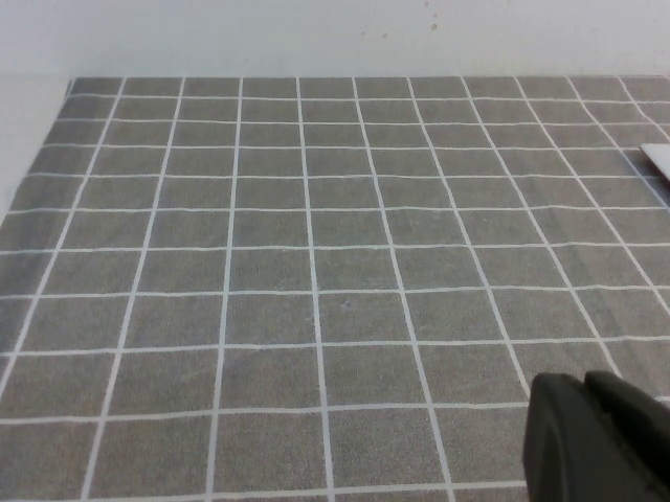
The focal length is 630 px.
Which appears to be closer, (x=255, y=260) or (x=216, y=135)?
(x=255, y=260)

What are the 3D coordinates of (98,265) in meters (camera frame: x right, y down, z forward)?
(-0.136, 0.003, 0.372)

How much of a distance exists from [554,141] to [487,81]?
119 millimetres

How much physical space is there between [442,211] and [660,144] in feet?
0.659

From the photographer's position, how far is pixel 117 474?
0.269 metres

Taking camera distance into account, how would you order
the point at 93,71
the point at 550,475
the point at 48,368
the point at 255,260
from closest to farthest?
1. the point at 550,475
2. the point at 48,368
3. the point at 255,260
4. the point at 93,71

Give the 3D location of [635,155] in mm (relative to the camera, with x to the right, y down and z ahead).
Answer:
(242, -83, 506)

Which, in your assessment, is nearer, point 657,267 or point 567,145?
point 657,267

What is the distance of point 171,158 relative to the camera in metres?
0.470

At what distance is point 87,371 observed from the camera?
1.018 feet

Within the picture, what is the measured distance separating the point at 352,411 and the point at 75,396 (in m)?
0.130

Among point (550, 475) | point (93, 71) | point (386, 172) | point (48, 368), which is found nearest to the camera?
point (550, 475)

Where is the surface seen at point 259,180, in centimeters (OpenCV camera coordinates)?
(-5.1, -5.7, 45.3)

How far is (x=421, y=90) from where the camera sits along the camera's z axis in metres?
0.585

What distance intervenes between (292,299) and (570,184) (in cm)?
23.9

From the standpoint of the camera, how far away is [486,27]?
0.583 meters

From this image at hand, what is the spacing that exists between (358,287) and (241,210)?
0.347 feet

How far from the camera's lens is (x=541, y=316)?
0.356 m

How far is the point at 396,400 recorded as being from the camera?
305 mm

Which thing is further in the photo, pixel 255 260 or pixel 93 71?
pixel 93 71

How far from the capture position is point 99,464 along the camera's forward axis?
272 millimetres

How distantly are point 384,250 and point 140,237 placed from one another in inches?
5.99

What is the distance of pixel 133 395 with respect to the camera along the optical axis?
30.0 cm
